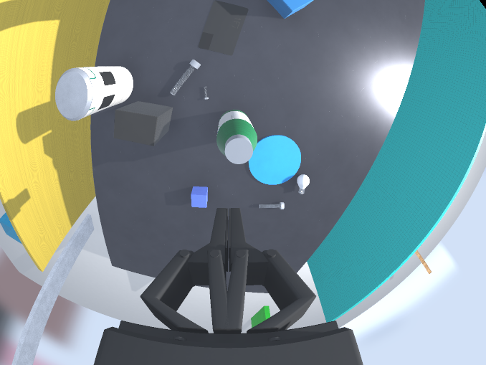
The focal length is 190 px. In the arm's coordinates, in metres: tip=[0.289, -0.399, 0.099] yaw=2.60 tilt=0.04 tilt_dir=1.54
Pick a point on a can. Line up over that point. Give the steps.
Can: pixel (92, 89)
Going straight down, the gripper lands at: (227, 155)
Offset right in the image ≈ -0.149 m
Offset up in the image ≈ 0.099 m
Image right, in the arm's axes = (cos(yaw), sin(yaw)) = (cos(2.60), sin(2.60)) = (-0.857, 0.516)
Image up, in the arm's axes = (-sin(yaw), cos(yaw)) = (-0.516, -0.857)
Move = offset right × image right + offset up × image up = -0.149 × (-0.857, 0.516) + 0.099 × (-0.516, -0.857) = (0.077, -0.162) m
Goal = tip + move = (0.289, -0.399) + (0.077, -0.162) = (0.366, -0.561) m
Length of the move = √(0.077² + (-0.162)²) = 0.179 m
Already lined up (within 0.02 m)? 0.179 ≥ 0.02, so no
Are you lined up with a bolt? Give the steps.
Bolt: pixel (206, 95)
Going straight down, the gripper lands at: (227, 155)
Offset right in the image ≈ -0.031 m
Offset up in the image ≈ 0.064 m
Image right, in the arm's axes = (cos(yaw), sin(yaw)) = (cos(2.60), sin(2.60)) = (-0.857, 0.516)
Image up, in the arm's axes = (-sin(yaw), cos(yaw)) = (-0.516, -0.857)
Move = offset right × image right + offset up × image up = -0.031 × (-0.857, 0.516) + 0.064 × (-0.516, -0.857) = (-0.006, -0.071) m
Goal = tip + move = (0.289, -0.399) + (-0.006, -0.071) = (0.283, -0.470) m
Length of the move = √((-0.006)² + (-0.071)²) = 0.071 m
Lined up (within 0.02 m)? 0.071 ≥ 0.02, so no
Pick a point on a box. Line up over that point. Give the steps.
Box: pixel (142, 122)
Going straight down, the gripper lands at: (227, 155)
Offset right in the image ≈ -0.109 m
Offset up in the image ≈ 0.043 m
Image right, in the arm's axes = (cos(yaw), sin(yaw)) = (cos(2.60), sin(2.60)) = (-0.857, 0.516)
Image up, in the arm's axes = (-sin(yaw), cos(yaw)) = (-0.516, -0.857)
Move = offset right × image right + offset up × image up = -0.109 × (-0.857, 0.516) + 0.043 × (-0.516, -0.857) = (0.071, -0.093) m
Goal = tip + move = (0.289, -0.399) + (0.071, -0.093) = (0.360, -0.492) m
Length of the move = √(0.071² + (-0.093)²) = 0.117 m
Already lined up (within 0.02 m)? 0.117 ≥ 0.02, so no
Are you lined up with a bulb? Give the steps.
Bulb: pixel (302, 183)
Going straight down, the gripper lands at: (227, 155)
Offset right in the image ≈ 0.138 m
Offset up in the image ≈ -0.086 m
Image right, in the arm's axes = (cos(yaw), sin(yaw)) = (cos(2.60), sin(2.60)) = (-0.857, 0.516)
Image up, in the arm's axes = (-sin(yaw), cos(yaw)) = (-0.516, -0.857)
Move = offset right × image right + offset up × image up = 0.138 × (-0.857, 0.516) + (-0.086) × (-0.516, -0.857) = (-0.074, 0.145) m
Goal = tip + move = (0.289, -0.399) + (-0.074, 0.145) = (0.215, -0.254) m
Length of the move = √((-0.074)² + 0.145²) = 0.163 m
Lined up (within 0.02 m)? 0.163 ≥ 0.02, so no
